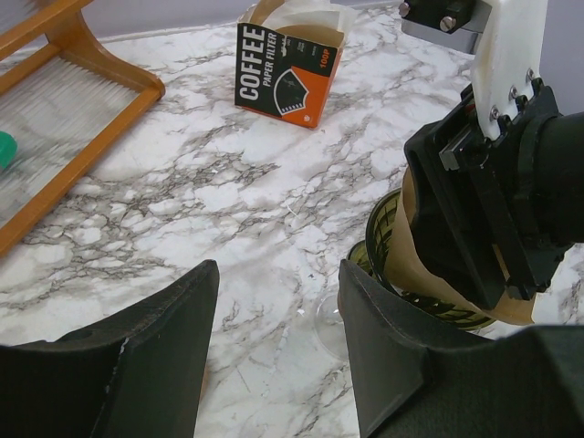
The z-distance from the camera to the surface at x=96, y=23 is 22.6 inches.
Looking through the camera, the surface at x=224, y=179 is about 19.2 inches away.
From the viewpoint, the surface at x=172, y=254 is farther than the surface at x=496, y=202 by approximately 10.8 inches.
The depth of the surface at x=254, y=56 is 19.0 inches.
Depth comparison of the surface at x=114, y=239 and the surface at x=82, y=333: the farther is the surface at x=114, y=239.
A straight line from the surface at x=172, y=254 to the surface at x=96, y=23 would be 16.9 inches long.
